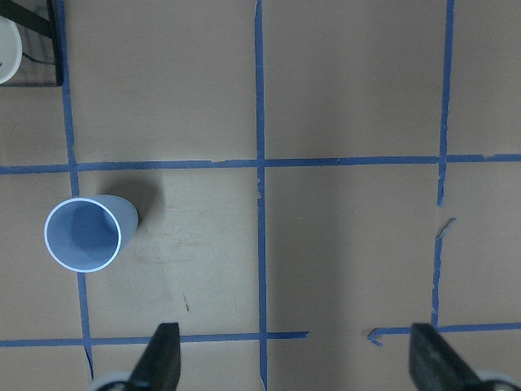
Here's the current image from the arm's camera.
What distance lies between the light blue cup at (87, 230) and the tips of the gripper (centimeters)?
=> 38.7
